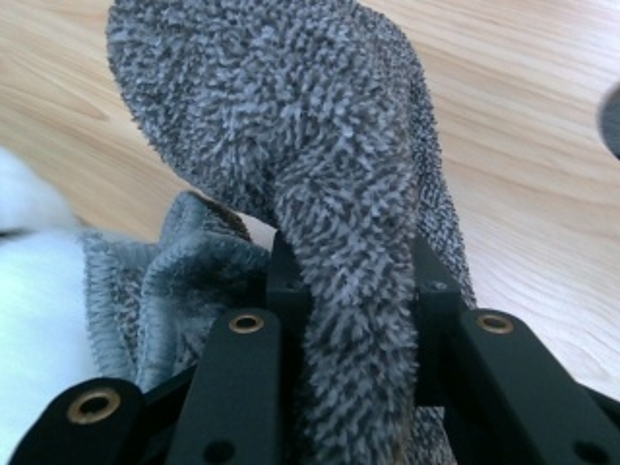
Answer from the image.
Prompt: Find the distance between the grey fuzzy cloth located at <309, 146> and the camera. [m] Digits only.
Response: 0.081

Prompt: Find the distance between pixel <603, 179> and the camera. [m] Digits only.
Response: 0.170

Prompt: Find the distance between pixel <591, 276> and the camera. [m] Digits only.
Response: 0.161

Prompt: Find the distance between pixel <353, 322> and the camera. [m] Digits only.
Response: 0.072

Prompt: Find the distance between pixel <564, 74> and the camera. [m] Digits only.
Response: 0.186

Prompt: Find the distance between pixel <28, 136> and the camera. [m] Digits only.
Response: 0.247

